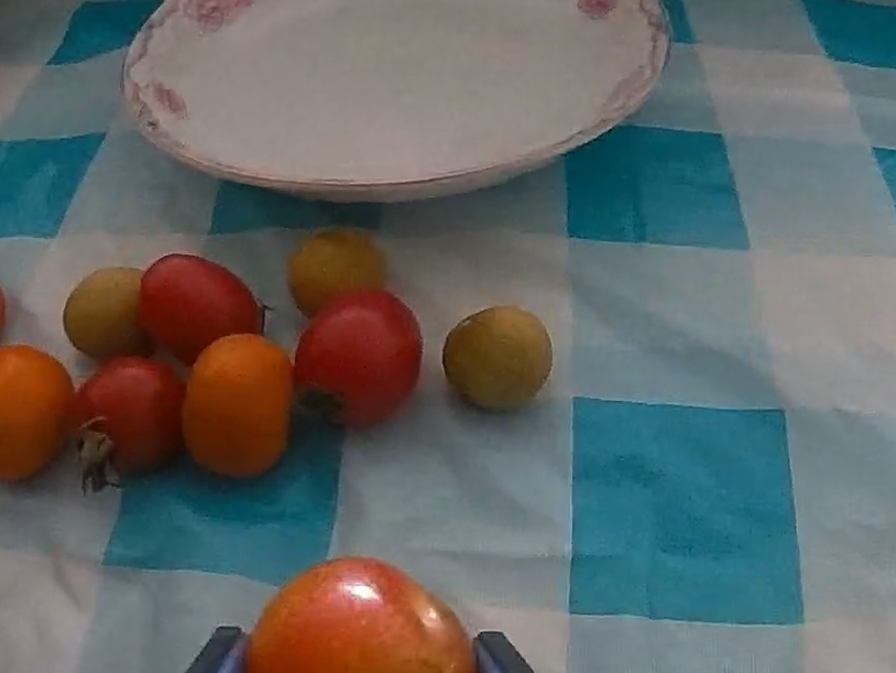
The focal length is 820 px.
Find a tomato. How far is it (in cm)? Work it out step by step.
Pixel: (359, 353)
Edges: (326, 410), (397, 299)
Size in pixels = √((397 − 326)² + (410 − 299)²) = 132 px
True size ≈ 3.2 cm
Distance = focal length × true size / size in pixels = 820 × 3.2 / 132 = 19.9 cm
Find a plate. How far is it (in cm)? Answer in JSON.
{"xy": [395, 54], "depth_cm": 27.2}
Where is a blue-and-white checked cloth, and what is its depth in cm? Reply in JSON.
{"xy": [860, 446], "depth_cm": 17.8}
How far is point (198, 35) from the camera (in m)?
0.27
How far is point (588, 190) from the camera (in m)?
0.23
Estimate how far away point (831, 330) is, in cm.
19.6
